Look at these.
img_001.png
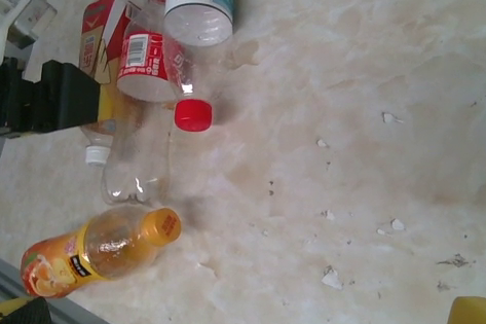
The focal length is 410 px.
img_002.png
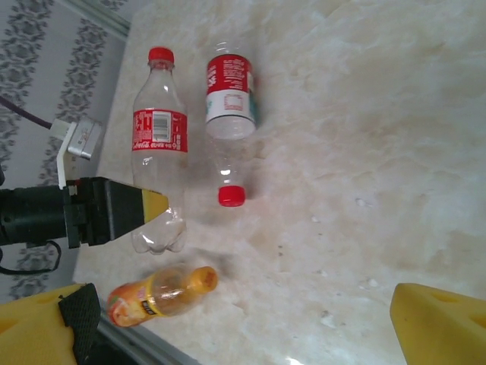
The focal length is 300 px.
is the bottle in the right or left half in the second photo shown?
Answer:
left
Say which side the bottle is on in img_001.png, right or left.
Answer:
left
